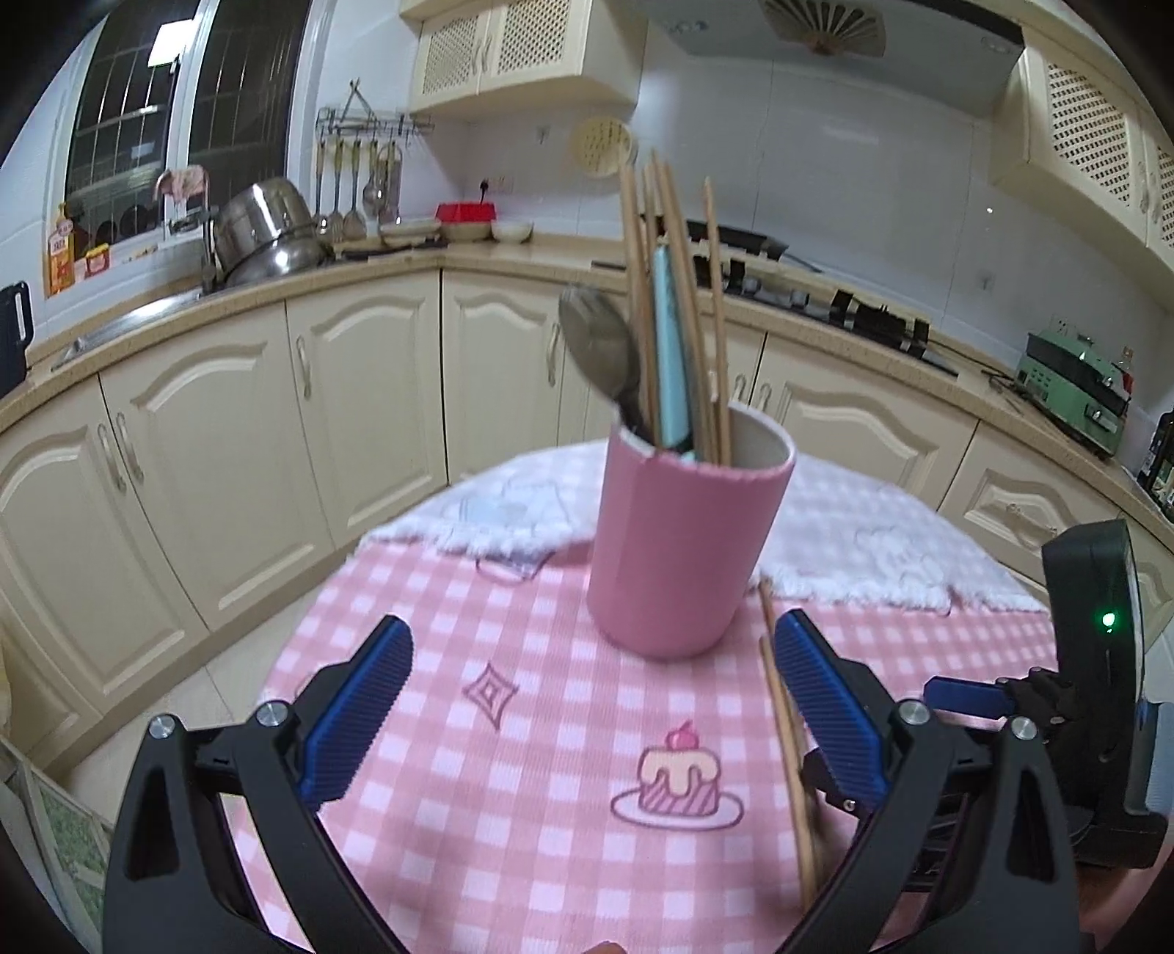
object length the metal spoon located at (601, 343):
7 cm
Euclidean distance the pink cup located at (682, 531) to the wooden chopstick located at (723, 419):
7 cm
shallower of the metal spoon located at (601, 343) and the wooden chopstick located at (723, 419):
the metal spoon
